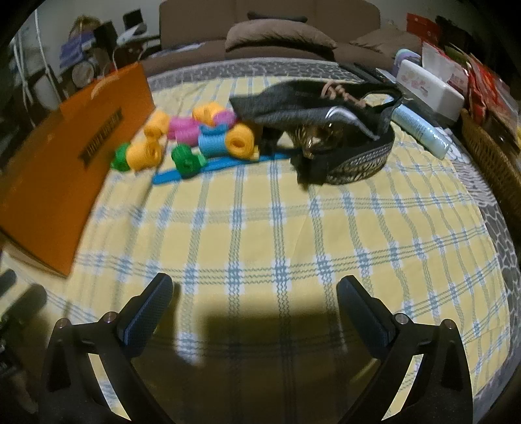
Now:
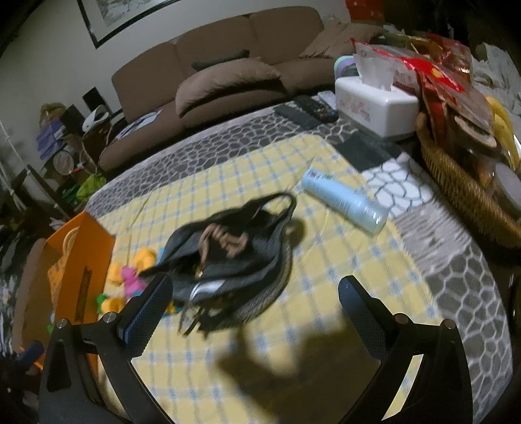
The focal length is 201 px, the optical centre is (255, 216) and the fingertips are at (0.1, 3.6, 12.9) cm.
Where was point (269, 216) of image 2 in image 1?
[369, 106]
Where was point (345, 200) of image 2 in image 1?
[422, 125]
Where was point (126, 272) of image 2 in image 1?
[177, 123]
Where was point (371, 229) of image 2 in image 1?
[439, 153]
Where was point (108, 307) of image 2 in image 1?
[139, 153]
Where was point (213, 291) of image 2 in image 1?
[351, 118]
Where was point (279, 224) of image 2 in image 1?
[388, 108]
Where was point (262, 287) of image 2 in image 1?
[375, 146]
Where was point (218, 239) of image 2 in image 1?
[341, 93]
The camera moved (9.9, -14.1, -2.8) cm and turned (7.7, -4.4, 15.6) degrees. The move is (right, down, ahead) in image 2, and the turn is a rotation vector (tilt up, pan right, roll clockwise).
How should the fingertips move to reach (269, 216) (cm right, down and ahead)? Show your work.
In image 1: (369, 106)
Lens distortion: too large to triangulate
Depth ≈ 22.3 cm
Right of the camera = (x - centre x) × depth / focal length = (269 - 255) × 22.3 / 201 = 1.6 cm
Down from the camera = (y - centre y) × depth / focal length = (216 - 216) × 22.3 / 201 = 0.0 cm
From the fingertips = (right, down, depth) - fingertips = (1.6, 0.0, 22.3) - (0.1, 3.6, 12.9) = (1.5, -3.6, 9.4) cm
If I closed now, would that point be between the fingertips? no
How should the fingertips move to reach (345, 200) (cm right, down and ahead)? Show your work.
In image 1: (422, 125)
Lens distortion: too large to triangulate
Depth ≈ 21.2 cm
Right of the camera ≈ 10.3 cm
Down from the camera ≈ -1.9 cm
From the fingertips = (right, down, depth) - fingertips = (10.3, -1.9, 21.2) - (0.1, 3.6, 12.9) = (10.2, -5.5, 8.3) cm
If I closed now, would that point be between the fingertips? no
